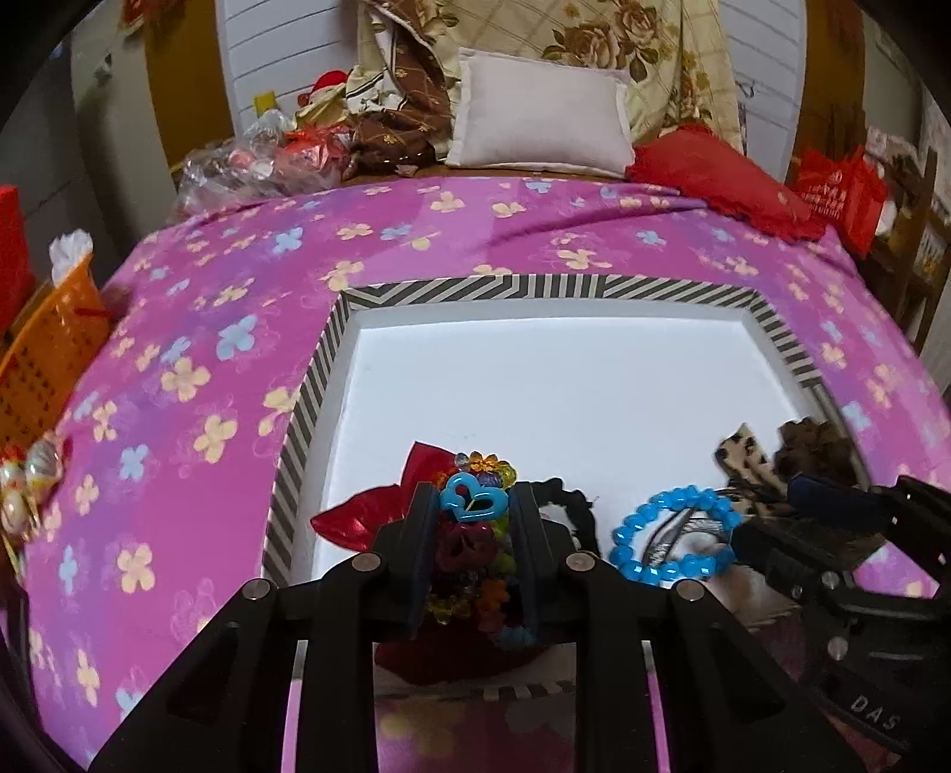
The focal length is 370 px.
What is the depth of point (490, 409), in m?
0.205
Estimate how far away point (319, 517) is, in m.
0.133
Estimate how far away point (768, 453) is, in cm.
17.5
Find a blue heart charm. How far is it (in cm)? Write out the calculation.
Location: (490, 503)
Endpoints: (463, 523), (482, 485)
Apparent size = √((482 - 463)² + (523 - 485)²) = 42 px
True size ≈ 1.5 cm
Depth = focal length × true size / apparent size = 370 × 1.5 / 42 = 13.2 cm
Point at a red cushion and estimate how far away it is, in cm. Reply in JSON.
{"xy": [695, 162], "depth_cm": 48.2}
